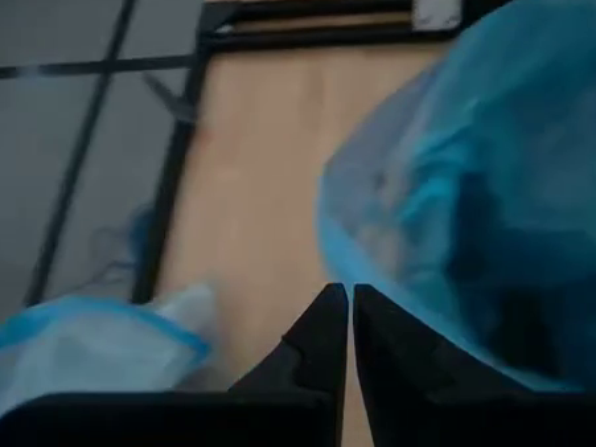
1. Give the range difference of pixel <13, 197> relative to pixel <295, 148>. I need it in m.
1.19 m.
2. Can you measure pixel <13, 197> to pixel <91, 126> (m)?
Just about 0.41 m.
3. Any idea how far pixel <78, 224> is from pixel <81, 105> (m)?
Straight line: 0.55 m.
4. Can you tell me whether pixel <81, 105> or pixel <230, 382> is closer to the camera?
Pixel <230, 382> is closer.
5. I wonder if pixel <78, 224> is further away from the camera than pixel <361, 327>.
Yep.
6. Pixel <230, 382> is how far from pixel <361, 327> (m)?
Straight line: 0.38 m.
